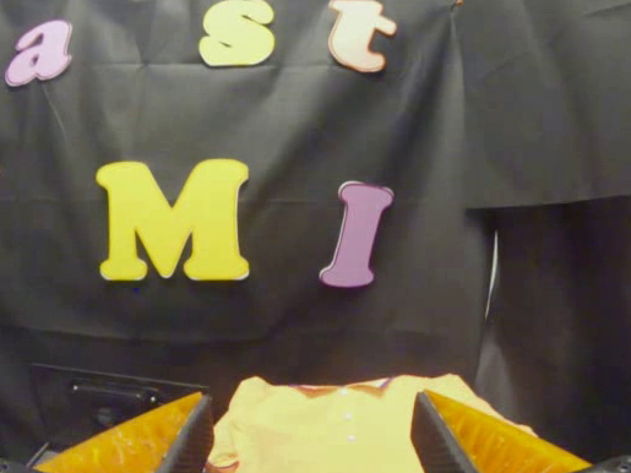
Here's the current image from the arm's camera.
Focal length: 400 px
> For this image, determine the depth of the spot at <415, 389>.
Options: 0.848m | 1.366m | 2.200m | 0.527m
0.527m
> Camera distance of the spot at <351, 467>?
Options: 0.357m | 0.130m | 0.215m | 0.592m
0.357m
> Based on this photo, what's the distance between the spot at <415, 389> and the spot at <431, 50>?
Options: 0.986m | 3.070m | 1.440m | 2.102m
0.986m
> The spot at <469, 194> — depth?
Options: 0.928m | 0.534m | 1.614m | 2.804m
0.928m
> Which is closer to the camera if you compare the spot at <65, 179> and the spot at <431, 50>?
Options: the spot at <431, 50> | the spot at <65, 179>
the spot at <65, 179>
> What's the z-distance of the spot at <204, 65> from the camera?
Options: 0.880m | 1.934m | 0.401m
0.880m
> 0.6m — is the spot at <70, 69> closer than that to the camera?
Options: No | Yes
No
